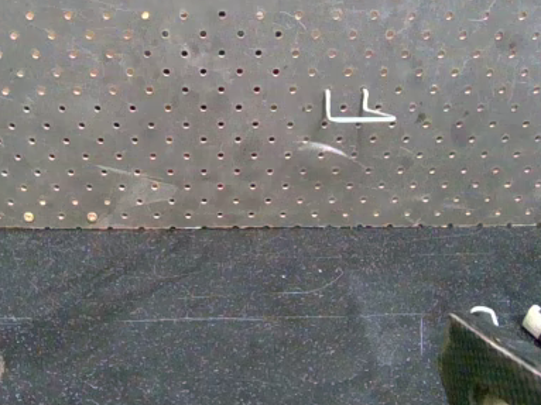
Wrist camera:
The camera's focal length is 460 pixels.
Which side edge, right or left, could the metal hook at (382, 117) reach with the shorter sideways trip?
Right.
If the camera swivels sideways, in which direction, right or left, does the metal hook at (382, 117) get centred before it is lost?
Right.
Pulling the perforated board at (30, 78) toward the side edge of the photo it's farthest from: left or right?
Right.
